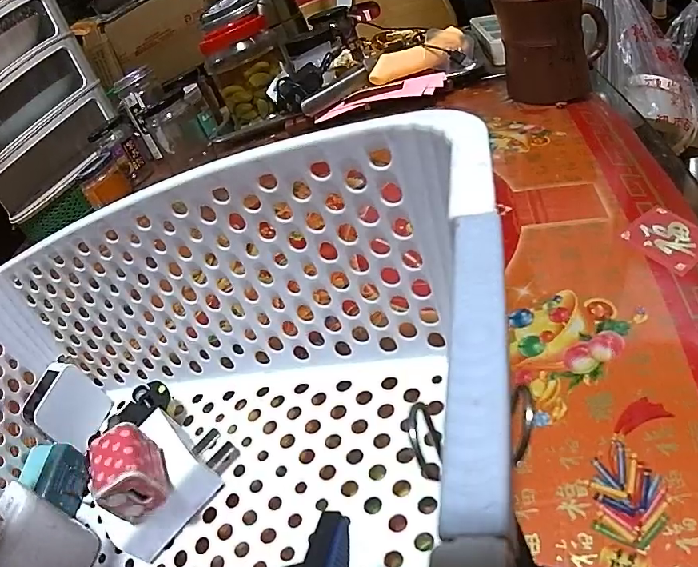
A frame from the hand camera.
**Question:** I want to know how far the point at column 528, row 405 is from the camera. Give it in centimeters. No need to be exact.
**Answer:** 20 cm

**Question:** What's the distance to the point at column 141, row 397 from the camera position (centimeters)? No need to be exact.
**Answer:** 25 cm

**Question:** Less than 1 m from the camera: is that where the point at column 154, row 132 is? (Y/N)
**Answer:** Y

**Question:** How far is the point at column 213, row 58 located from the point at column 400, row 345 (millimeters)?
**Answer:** 507 mm

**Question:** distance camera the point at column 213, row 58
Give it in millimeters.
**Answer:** 566 mm

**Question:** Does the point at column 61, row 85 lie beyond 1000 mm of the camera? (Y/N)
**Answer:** N

